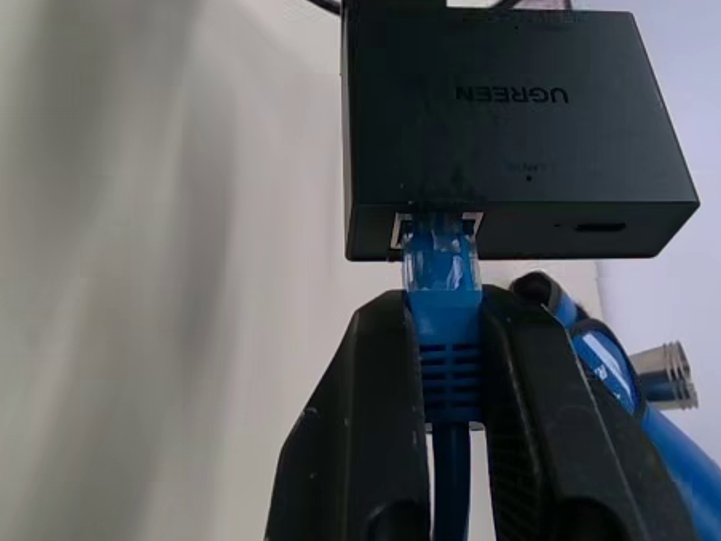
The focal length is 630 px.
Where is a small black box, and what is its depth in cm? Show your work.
Position in the image: (522, 120)
Opposite edges: (345, 131), (672, 129)
Apparent size = sqrt((672 - 345)**2 + (131 - 129)**2) = 327 px
Real size ~ 6.1 cm
Distance = focal length * real size / apparent size = 630 * 6.1 / 327 = 11.8 cm
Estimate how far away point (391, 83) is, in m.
0.116
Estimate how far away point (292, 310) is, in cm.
26.3
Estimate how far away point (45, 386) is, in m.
0.165
